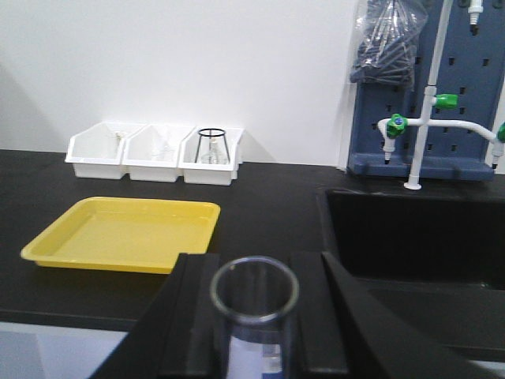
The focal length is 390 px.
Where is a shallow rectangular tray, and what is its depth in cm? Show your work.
Location: (104, 233)
Edge pixels: (44, 230), (209, 239)
Size in the image = √((209 - 44)² + (239 - 230)²) = 165 px
True size ≈ 33.6 cm
Depth = focal length × true size / size in the image = 390 × 33.6 / 165 = 79.4 cm
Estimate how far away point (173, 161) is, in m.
1.069
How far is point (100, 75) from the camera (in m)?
1.228
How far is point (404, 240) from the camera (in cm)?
109.0
